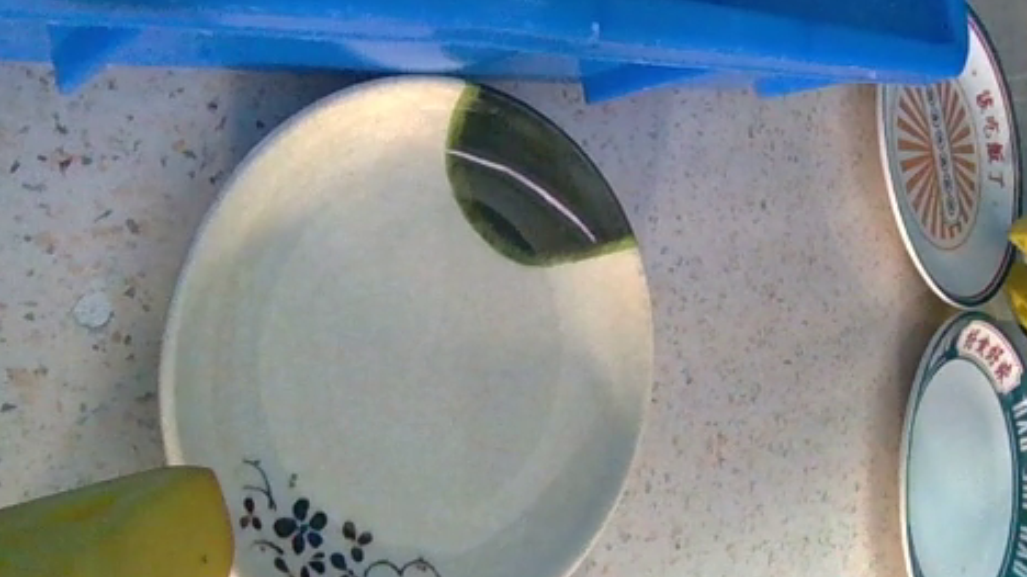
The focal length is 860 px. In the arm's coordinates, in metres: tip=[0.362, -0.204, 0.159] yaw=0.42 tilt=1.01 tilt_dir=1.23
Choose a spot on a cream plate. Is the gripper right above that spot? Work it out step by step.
Cream plate: pixel (387, 363)
Where the gripper would land: (189, 442)
Gap right in the image ≈ 0.054 m
Gap up in the image ≈ 0.018 m
Image right, in the arm's axes = (cos(yaw), sin(yaw)) = (cos(0.42), sin(0.42)) = (0.913, 0.408)
Image up, in the arm's axes = (-sin(yaw), cos(yaw)) = (-0.408, 0.913)
Move = gap right × image right + gap up × image up = 0.054 × (0.913, 0.408) + 0.018 × (-0.408, 0.913) = (0.042, 0.038) m
New position = tip + move = (0.362, -0.204) + (0.042, 0.038) = (0.404, -0.166) m
Length of the move = √(0.042² + 0.038²) = 0.057 m
Lined up (within 0.02 m)? 0.057 ≥ 0.02, so no
